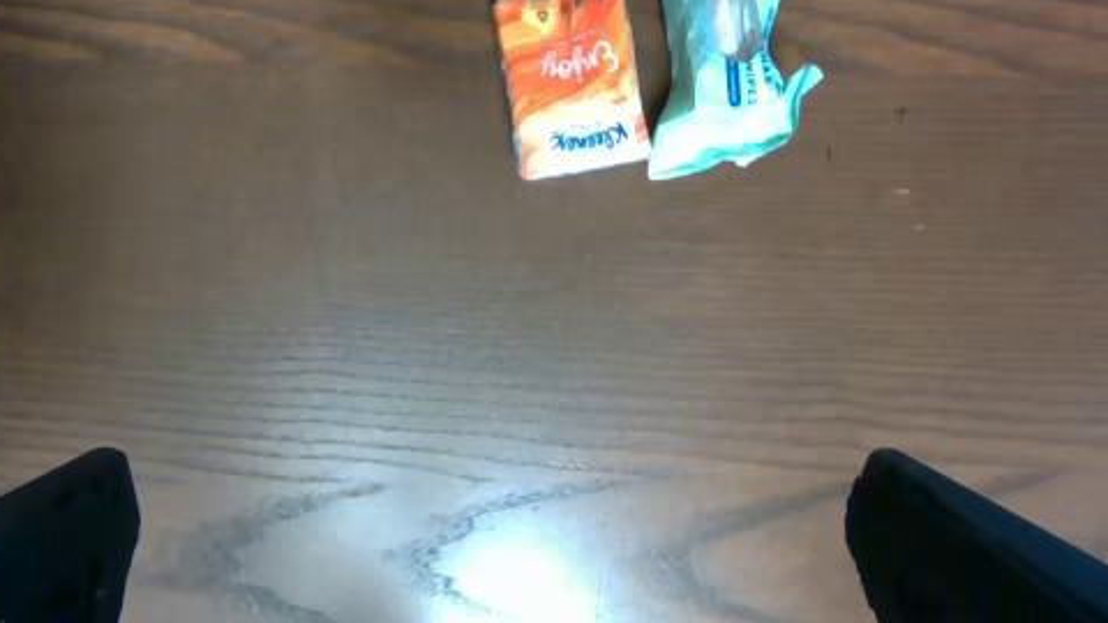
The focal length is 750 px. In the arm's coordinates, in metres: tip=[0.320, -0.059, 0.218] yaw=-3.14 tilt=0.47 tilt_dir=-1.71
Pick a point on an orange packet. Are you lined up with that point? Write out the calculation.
Orange packet: at (569, 74)
Spot straight below the gripper: (451, 310)
Error right in the image ≈ 0.044 m
Error up in the image ≈ 0.095 m
Image right, in the arm's axes = (cos(yaw), sin(yaw)) = (cos(-3.14), sin(-3.14)) = (-1.000, -0.002)
Image up, in the arm's axes = (-sin(yaw), cos(yaw)) = (0.002, -1.000)
Move = error right · image right + error up · image up = 0.044 · (-1.000, -0.002) + 0.095 · (0.002, -1.000) = (-0.044, -0.095) m
New position = tip + move = (0.320, -0.059) + (-0.044, -0.095) = (0.276, -0.154) m
Distance to move = √((-0.044)² + (-0.095)²) = 0.105 m
Lined up (within 0.02 m)? 0.105 ≥ 0.02, so no
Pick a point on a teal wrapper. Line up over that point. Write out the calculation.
Teal wrapper: at (735, 24)
Spot straight below the gripper: (451, 310)
Error right in the image ≈ 0.106 m
Error up in the image ≈ 0.115 m
Image right, in the arm's axes = (cos(yaw), sin(yaw)) = (cos(-3.14), sin(-3.14)) = (-1.000, -0.002)
Image up, in the arm's axes = (-sin(yaw), cos(yaw)) = (0.002, -1.000)
Move = error right · image right + error up · image up = 0.106 · (-1.000, -0.002) + 0.115 · (0.002, -1.000) = (-0.106, -0.115) m
New position = tip + move = (0.320, -0.059) + (-0.106, -0.115) = (0.214, -0.174) m
Distance to move = √((-0.106)² + (-0.115)²) = 0.156 m
Already lined up (within 0.02 m)? 0.156 ≥ 0.02, so no
